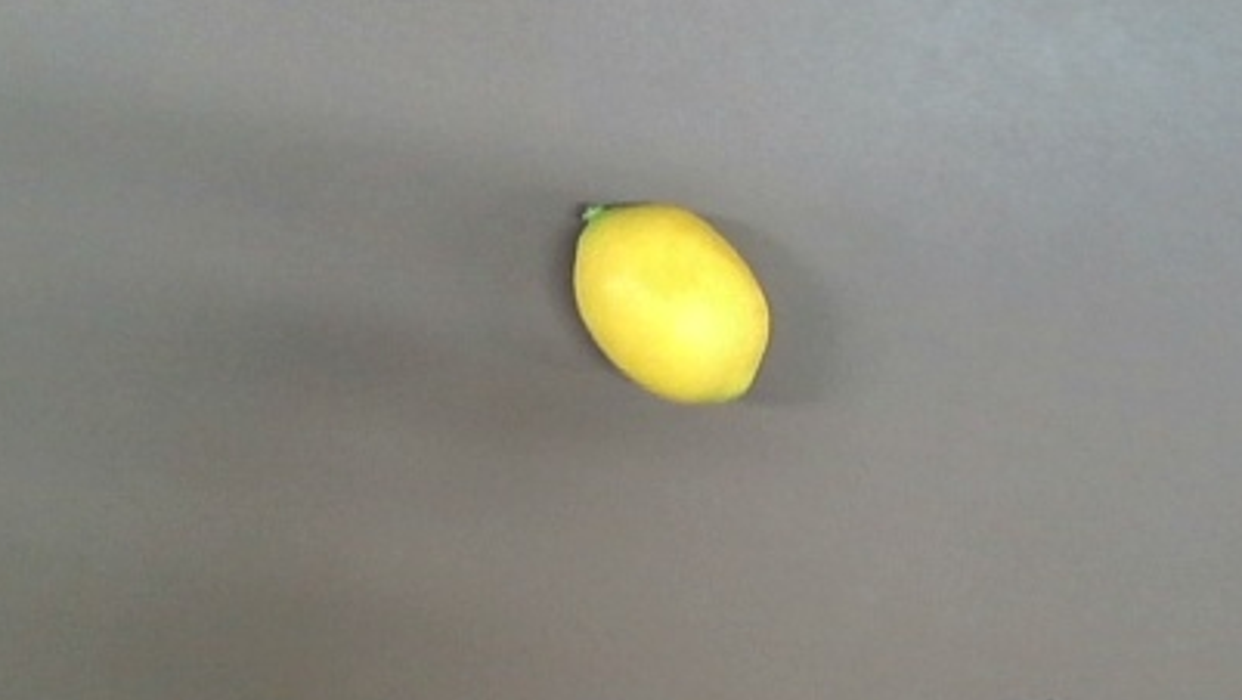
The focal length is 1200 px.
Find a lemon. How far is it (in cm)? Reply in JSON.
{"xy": [673, 305], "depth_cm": 43.0}
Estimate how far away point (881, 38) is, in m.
0.460
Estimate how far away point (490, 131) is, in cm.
47.1
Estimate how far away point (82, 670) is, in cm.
51.3
